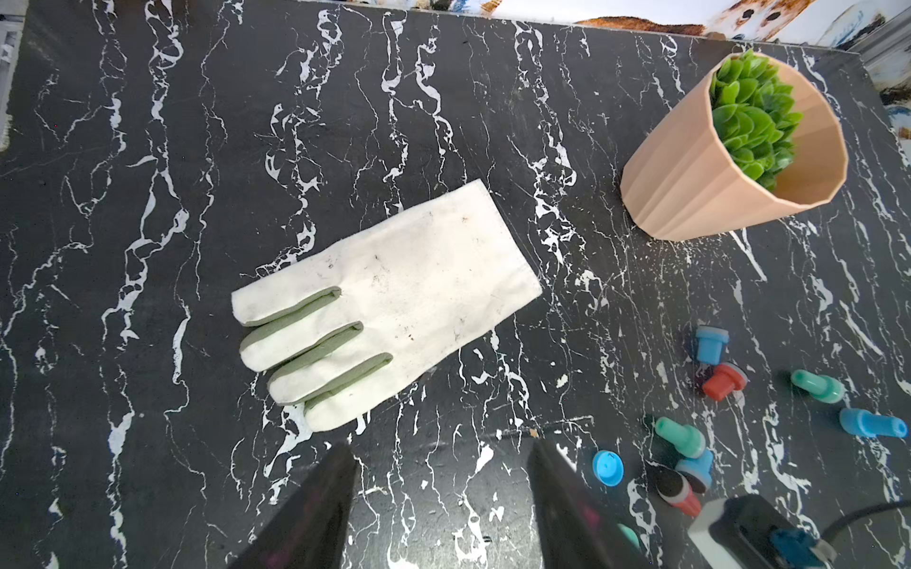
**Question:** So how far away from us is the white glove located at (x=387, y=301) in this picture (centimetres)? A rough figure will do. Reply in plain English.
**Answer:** Measured from the camera, the white glove located at (x=387, y=301) is 28 cm away.

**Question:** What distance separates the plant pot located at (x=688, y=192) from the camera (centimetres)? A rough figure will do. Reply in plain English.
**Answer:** Looking through the camera, the plant pot located at (x=688, y=192) is about 28 cm away.

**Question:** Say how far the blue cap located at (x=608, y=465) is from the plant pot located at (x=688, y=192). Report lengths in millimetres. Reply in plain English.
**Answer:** From the blue cap located at (x=608, y=465) to the plant pot located at (x=688, y=192) it is 241 mm.

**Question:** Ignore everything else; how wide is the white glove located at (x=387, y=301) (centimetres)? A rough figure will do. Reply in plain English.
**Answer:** Side to side, the width of the white glove located at (x=387, y=301) is about 13 cm.

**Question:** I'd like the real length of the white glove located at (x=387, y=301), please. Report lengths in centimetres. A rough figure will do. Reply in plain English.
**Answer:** At full length, the white glove located at (x=387, y=301) measures close to 25 cm.

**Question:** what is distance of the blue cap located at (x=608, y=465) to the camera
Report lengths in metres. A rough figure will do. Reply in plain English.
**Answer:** The blue cap located at (x=608, y=465) lies at roughly 0.29 m from the camera.

